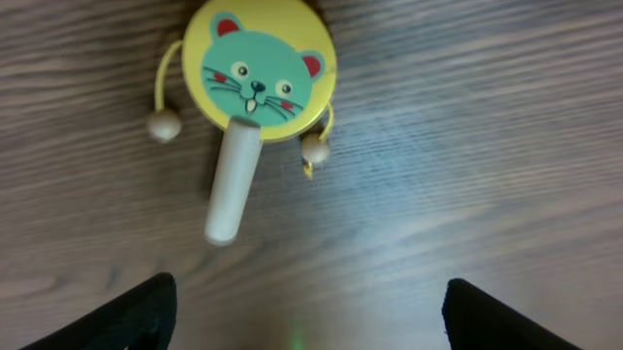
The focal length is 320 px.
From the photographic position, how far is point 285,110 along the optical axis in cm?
11.2

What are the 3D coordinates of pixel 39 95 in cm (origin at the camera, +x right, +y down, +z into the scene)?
(-10.4, -3.0, 12.1)

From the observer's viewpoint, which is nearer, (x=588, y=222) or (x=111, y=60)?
(x=111, y=60)

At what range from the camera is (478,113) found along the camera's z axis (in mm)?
123

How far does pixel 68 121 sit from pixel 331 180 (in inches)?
4.37

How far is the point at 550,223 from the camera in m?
0.16

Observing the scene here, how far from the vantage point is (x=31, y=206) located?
158 mm

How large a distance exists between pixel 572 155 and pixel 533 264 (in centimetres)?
7.7

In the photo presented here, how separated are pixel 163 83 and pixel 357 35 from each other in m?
0.07

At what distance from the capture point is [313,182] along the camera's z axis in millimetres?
146

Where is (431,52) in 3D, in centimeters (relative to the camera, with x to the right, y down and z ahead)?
(4.1, -4.2, 11.0)

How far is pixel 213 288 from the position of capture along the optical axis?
20.0 cm

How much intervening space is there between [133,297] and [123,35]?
0.281 ft

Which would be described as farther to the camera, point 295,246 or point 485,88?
point 295,246

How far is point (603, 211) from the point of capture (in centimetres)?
15.4

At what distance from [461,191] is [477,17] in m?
0.08

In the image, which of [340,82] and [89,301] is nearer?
[340,82]

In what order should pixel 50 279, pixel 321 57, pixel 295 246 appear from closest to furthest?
pixel 321 57 → pixel 295 246 → pixel 50 279

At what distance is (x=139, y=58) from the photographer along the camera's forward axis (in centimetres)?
11.2

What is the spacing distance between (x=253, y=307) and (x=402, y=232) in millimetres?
114

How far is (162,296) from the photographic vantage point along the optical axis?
3.42 inches

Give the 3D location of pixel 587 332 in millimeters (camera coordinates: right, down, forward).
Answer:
(199, 114, 228)

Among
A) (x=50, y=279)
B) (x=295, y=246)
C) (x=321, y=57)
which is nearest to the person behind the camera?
(x=321, y=57)
